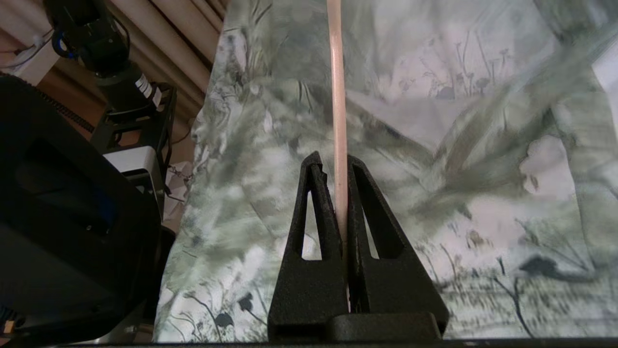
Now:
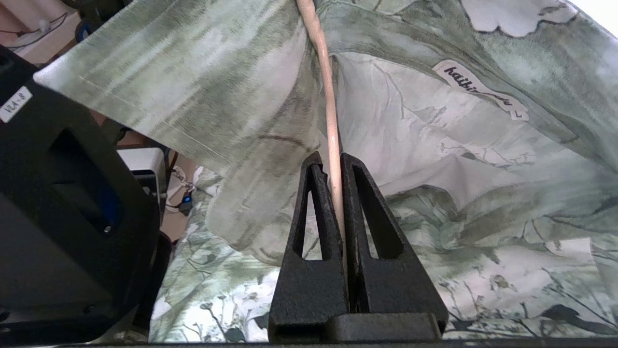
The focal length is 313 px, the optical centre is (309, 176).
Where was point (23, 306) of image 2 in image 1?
[36, 311]
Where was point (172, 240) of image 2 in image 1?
[175, 232]
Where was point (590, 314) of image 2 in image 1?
[567, 262]
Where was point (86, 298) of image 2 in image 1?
[92, 298]
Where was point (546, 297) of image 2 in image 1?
[522, 248]
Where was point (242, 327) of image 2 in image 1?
[231, 312]
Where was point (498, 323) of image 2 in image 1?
[473, 282]
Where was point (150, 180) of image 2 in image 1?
[144, 178]
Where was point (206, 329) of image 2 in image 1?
[198, 316]
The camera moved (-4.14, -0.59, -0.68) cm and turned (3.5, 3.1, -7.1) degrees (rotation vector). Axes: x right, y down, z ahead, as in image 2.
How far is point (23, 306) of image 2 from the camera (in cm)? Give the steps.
Same point in image 1: (36, 311)
Lens distortion: small
With the camera's turn undone = (36, 311) rotated by (-3.5, -3.1, 7.1) degrees = (-21, 303)
Disparity in x = -21 − 23 = -44 px
Pixels from centre = -21 − 309 = -330 px
Depth = (focal length × move right − pixels from centre × move ahead) / disparity = (313 × (-4.14) − (-330) × (-0.68)) / (-44) = (-1295.82 − 224.4) / (-44) = -1520.22 / (-44) = 34.6 cm
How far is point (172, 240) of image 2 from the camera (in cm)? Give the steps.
Same point in image 1: (175, 232)
Lens distortion: small
With the camera's turn undone = (175, 232) rotated by (-3.5, -3.1, 7.1) degrees = (145, 235)
Disparity in x = 145 − 172 = -27 px
Pixels from centre = 145 − 309 = -164 px
Depth = (focal length × move right − pixels from centre × move ahead) / disparity = (313 × (-4.14) − (-164) × (-0.68)) / (-27) = (-1295.82 − 111.52) / (-27) = -1407.34 / (-27) = 52.1 cm
